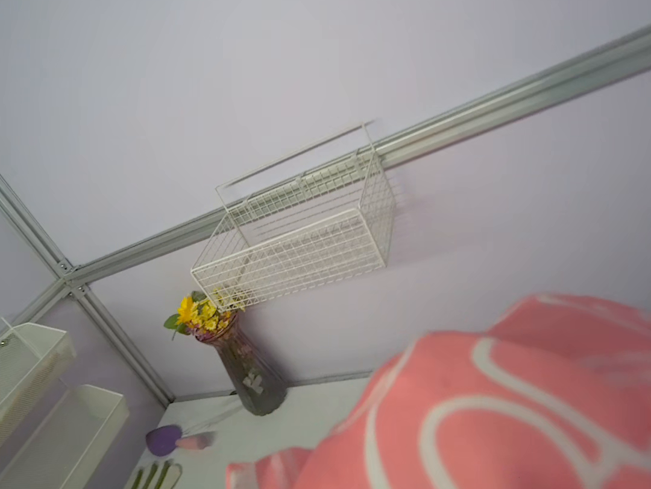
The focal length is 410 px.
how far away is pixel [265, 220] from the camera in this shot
Maybe 68.0 centimetres.
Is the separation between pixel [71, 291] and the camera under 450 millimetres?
No
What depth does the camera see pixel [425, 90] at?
About 54.4 centimetres.
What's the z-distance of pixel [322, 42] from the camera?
It's roughly 53.3 centimetres from the lens.
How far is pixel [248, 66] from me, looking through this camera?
I'd say 56.3 centimetres.
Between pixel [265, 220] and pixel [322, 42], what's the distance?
Estimated: 26.8 centimetres.
